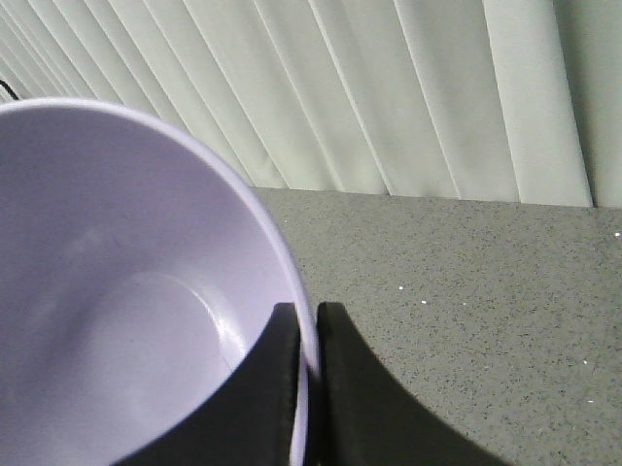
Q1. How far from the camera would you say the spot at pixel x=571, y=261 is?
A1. 578 mm

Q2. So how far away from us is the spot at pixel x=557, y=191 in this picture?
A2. 648 mm

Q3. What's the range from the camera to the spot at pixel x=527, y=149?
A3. 632 mm

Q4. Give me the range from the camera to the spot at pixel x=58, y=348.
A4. 172 mm

